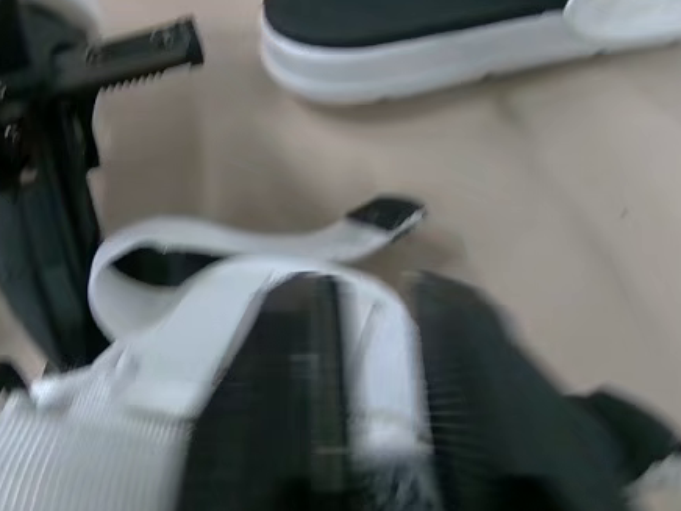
Input: what is distance of pixel (x=320, y=108) to the camera
(Unit: mm)
Output: 241
Input: When you look at this picture and think about how far things are from the camera, which would you say is nearer, pixel (x=403, y=71) or pixel (x=400, y=483)?
Output: pixel (x=400, y=483)
Input: Which is more close to camera, pixel (x=600, y=268) or pixel (x=642, y=55)?
Output: pixel (x=600, y=268)
Input: Camera distance of pixel (x=511, y=53), in mm?
Output: 233
Input: distance from camera to pixel (x=670, y=42), in mm?
Output: 253
Input: Measure the straight-line distance from pixel (x=670, y=42) to pixel (x=511, y=53). (Unit: mm)
Output: 75
